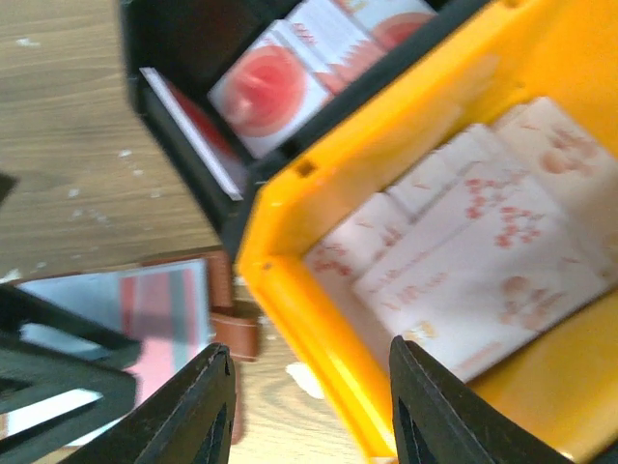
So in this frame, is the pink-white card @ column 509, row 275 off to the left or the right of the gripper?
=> right
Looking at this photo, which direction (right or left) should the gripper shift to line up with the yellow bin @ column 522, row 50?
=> right
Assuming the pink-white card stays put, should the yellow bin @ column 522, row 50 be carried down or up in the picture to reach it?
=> down
